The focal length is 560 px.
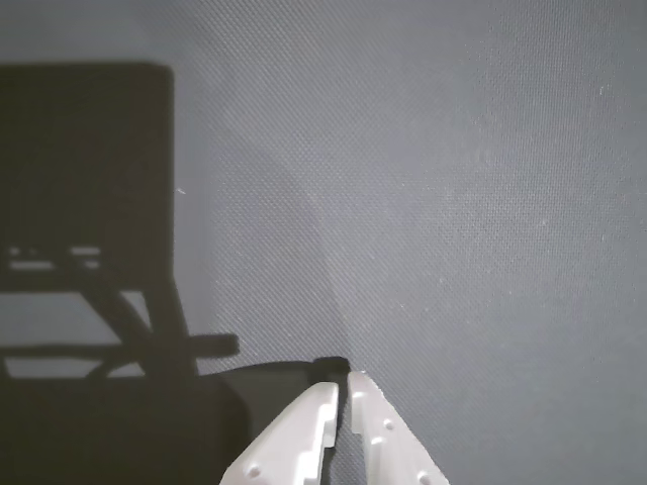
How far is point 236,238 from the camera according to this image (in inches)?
4.76

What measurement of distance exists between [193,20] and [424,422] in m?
0.112

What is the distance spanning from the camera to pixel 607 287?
132mm

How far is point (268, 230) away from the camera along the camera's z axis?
12.2cm

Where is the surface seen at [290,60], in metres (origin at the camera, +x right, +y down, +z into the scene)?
(-0.017, -0.041, 0.119)

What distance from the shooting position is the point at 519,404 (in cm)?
13.2

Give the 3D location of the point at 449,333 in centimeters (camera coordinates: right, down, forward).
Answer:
(2.0, 2.2, 12.9)

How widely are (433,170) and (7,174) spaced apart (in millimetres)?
108

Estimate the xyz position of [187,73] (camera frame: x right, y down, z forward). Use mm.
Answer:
(-41, -38, 117)

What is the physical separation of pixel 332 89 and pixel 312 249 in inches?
1.42

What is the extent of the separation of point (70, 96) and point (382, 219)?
0.272 feet

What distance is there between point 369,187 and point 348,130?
0.014 metres

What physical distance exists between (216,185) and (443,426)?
7.9 centimetres

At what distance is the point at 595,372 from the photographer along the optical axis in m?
0.134

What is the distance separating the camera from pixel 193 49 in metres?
0.117

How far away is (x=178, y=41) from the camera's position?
0.116 meters

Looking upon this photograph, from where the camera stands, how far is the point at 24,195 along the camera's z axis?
114mm

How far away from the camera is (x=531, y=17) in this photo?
12.4cm
